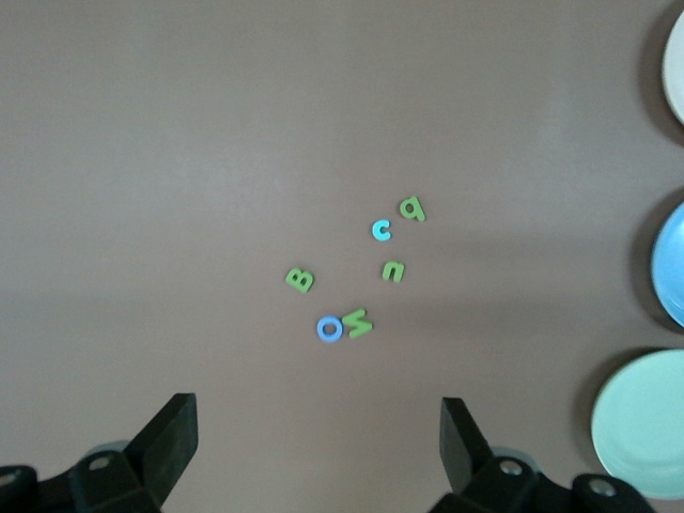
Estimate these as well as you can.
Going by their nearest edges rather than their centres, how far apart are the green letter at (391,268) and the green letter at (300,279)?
8.9 cm
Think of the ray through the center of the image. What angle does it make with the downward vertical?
7 deg
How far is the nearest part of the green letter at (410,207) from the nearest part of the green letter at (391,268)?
5.4 cm
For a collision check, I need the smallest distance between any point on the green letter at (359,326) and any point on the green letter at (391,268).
4.5 cm
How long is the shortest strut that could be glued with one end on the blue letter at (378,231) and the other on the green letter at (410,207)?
1.9 cm
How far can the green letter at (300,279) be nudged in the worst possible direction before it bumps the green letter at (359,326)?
5.7 cm
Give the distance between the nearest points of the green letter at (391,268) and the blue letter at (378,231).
2.7 cm
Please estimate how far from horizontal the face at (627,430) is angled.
0 deg
